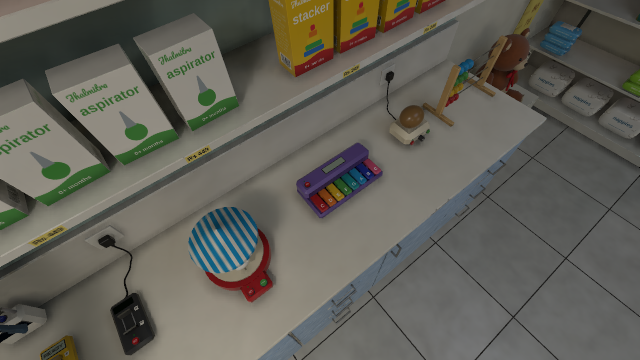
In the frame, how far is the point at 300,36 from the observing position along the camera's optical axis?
717mm

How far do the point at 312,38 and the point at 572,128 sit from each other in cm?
275.3

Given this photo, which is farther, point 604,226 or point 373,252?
point 604,226

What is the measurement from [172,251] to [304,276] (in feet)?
1.692

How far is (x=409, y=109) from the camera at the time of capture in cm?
129.0

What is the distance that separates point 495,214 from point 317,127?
5.006ft

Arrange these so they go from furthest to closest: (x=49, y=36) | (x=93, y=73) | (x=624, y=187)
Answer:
(x=624, y=187) > (x=49, y=36) > (x=93, y=73)

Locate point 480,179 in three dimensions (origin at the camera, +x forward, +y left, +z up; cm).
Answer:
(154.9, -83.4, 0.3)

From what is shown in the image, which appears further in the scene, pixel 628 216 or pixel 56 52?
pixel 628 216

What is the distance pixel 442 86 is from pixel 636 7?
1.599m

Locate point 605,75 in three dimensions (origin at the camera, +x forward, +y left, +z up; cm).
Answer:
(216.1, -206.9, 75.7)

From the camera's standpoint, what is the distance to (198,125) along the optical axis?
2.310 ft

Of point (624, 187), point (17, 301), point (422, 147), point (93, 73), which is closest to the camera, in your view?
point (93, 73)

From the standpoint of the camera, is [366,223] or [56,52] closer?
[56,52]

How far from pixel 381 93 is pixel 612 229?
189.3 centimetres

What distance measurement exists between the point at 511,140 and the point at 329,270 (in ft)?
3.356

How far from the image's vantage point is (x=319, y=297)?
102.4cm

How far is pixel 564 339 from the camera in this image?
1.669 m

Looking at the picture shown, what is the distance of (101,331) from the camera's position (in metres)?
0.991

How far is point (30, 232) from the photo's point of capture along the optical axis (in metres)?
0.577

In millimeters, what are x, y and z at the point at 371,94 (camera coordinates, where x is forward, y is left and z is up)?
(1454, -251, 417)

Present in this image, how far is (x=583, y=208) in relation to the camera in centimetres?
209.6

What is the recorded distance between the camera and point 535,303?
1775 millimetres
